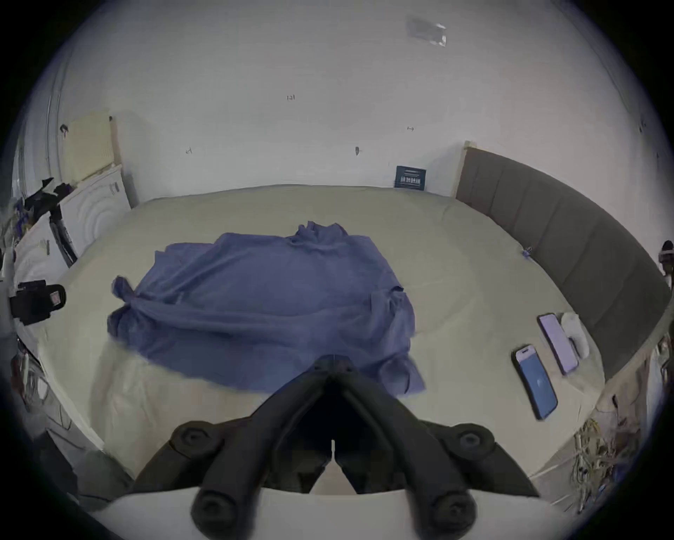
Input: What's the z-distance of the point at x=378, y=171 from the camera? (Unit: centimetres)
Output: 96.9 cm.
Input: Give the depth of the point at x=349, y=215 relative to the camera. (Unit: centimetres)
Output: 64.8 cm.
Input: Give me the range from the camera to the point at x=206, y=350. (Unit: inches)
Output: 9.7 in.
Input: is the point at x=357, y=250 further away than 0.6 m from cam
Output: No.
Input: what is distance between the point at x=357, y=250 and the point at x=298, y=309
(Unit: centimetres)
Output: 18.4 cm.
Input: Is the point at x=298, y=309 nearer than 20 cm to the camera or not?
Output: No.
